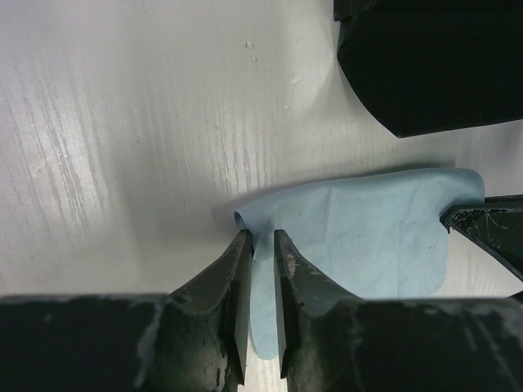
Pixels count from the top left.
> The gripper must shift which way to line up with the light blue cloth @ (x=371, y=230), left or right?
Right.
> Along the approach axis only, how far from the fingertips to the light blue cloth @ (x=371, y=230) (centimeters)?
1.7 centimeters.
